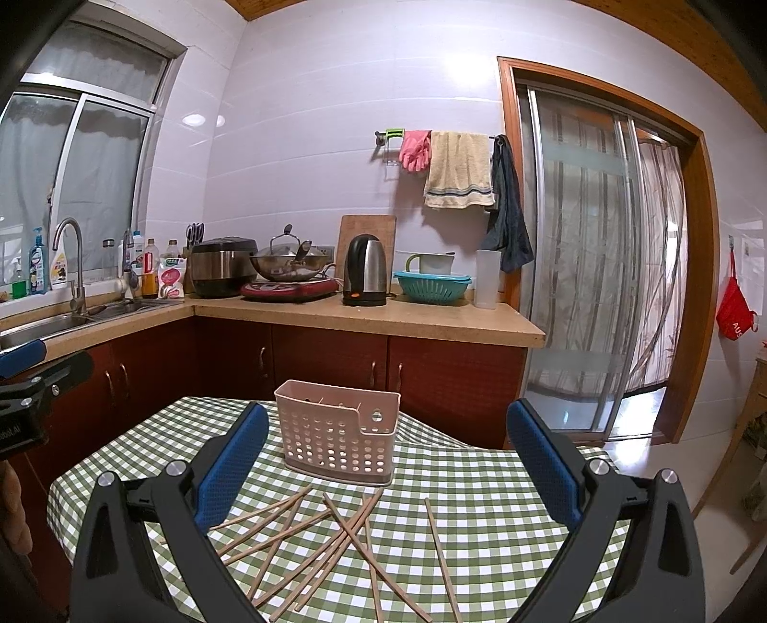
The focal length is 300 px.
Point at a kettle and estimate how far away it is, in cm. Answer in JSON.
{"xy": [366, 258], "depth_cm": 90.7}
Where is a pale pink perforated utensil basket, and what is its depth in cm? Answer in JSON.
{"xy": [336, 431], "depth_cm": 39.9}
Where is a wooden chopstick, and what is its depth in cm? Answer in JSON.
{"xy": [437, 546], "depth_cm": 29.5}
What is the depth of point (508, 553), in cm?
26.9
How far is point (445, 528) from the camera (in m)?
0.329
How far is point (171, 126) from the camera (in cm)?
101.5
